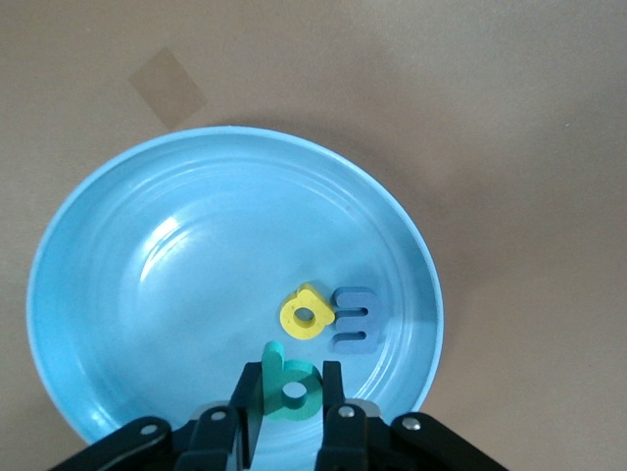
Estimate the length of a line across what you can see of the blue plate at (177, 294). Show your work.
Real size ≈ 18.6 cm
Edge pixels: (26, 294), (433, 265)
Apparent size = √((433 - 26)² + (294 - 265)²) = 408 px
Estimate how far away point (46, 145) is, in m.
0.18
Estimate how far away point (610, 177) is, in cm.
19.2
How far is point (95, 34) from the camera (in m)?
0.17
